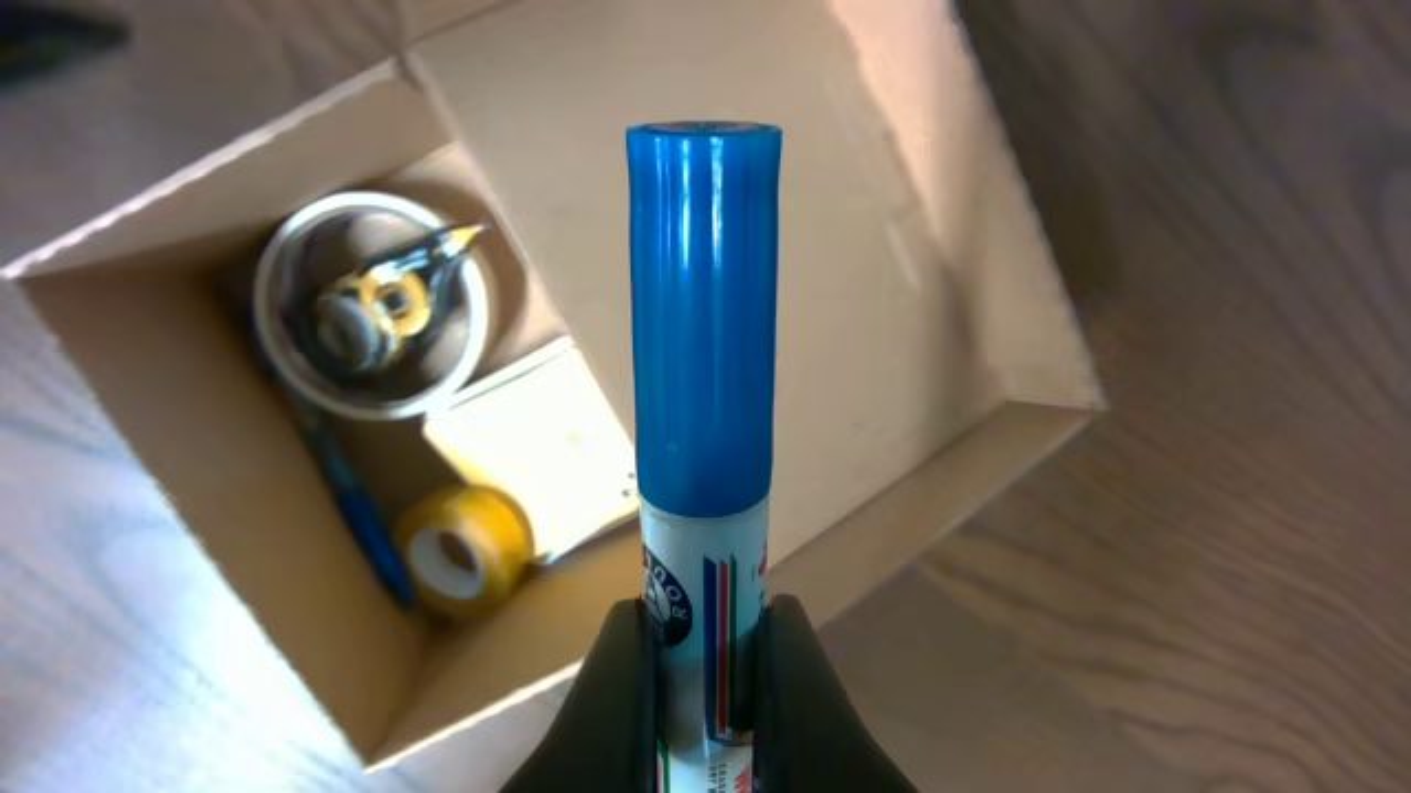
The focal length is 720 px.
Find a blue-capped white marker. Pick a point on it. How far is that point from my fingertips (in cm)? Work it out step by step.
Where the fingertips would meet: at (697, 655), depth ~ 9.5 cm
Blue-capped white marker: at (702, 164), depth ~ 6.4 cm
Forward = object depth - fingertip depth = 6.4 - 9.5 = -3.1 cm
Right of the fingertips ~ 0.0 cm
Down from the fingertips ~ -5.5 cm
Total distance = sqrt(forward**2 + right**2 + down**2) = sqrt((-3.1)**2 + 0.0**2 + (-5.5)**2) = 6.3 cm
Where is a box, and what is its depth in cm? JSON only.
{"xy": [938, 386], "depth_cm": 23.5}
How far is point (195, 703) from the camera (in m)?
0.34
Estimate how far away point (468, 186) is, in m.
0.30
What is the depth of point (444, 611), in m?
0.31
